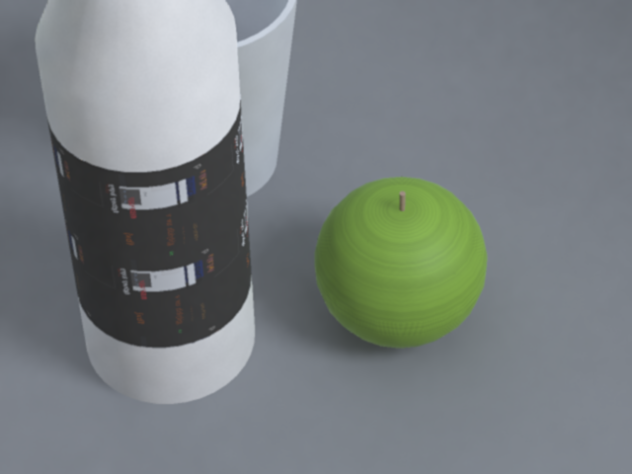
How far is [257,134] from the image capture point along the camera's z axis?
2.944 feet

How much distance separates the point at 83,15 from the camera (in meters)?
0.702

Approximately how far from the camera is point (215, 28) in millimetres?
721

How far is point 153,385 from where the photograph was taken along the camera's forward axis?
0.843 m

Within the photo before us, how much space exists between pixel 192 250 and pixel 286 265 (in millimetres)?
129

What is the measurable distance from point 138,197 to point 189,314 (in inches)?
3.05

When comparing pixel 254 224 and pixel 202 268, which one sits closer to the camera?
pixel 202 268

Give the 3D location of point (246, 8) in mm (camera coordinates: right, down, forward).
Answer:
(-33, -107, 915)

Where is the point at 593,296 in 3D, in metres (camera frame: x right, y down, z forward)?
(0.127, 0.027, 0.889)

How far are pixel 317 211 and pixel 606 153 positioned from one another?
145 millimetres

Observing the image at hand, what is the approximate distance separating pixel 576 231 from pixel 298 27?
0.633ft

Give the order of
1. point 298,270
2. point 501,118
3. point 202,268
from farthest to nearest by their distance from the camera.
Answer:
point 501,118 → point 298,270 → point 202,268

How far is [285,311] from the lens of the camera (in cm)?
88.6

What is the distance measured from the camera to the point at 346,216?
838 millimetres

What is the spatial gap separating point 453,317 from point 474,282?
17 millimetres

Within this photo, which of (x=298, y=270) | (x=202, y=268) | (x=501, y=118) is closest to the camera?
(x=202, y=268)

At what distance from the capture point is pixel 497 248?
0.909 m

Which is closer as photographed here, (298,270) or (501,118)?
(298,270)

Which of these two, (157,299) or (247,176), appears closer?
(157,299)

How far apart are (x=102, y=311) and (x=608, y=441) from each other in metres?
0.224

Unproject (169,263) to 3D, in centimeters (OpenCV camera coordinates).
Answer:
(-5.9, 1.0, 78.1)

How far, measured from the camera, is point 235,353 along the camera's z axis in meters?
0.851

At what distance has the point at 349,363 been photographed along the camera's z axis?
2.841ft
